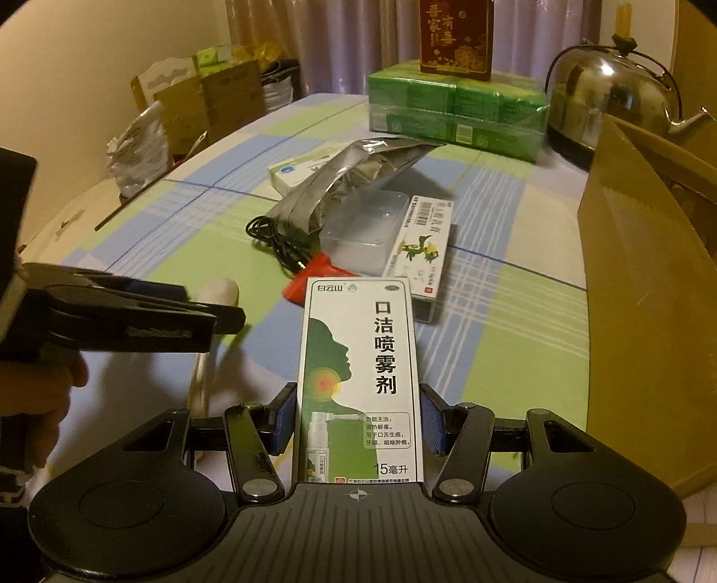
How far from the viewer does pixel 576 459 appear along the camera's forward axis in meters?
0.058

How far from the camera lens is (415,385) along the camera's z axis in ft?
0.448

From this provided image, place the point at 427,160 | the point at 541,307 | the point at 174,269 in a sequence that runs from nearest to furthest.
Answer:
the point at 541,307 < the point at 174,269 < the point at 427,160

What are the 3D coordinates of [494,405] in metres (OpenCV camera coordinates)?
(0.084, 0.056, 0.186)

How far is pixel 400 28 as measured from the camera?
1017 mm

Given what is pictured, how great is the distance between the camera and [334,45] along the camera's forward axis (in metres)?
1.180

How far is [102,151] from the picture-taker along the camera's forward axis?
1.151 meters

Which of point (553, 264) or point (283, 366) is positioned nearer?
point (283, 366)

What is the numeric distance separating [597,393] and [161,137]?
129.6cm

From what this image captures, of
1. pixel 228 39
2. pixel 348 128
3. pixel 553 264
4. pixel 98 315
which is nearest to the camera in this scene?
pixel 98 315

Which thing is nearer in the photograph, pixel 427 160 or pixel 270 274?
pixel 270 274

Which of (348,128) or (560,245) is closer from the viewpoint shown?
(560,245)

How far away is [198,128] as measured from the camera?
0.972m

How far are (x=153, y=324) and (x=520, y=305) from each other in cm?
24.0

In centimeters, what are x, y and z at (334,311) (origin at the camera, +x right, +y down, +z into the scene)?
(-1.0, -0.1, 15.7)

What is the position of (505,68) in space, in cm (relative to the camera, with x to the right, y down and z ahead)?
(60.9, -99.3, 100.4)

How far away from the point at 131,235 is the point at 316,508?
1.362 feet

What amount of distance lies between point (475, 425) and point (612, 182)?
0.826ft

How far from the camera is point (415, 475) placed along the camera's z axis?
0.117 meters

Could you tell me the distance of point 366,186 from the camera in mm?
293

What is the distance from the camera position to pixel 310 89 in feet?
4.536

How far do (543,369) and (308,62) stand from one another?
168.0 cm

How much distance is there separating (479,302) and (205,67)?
1507mm
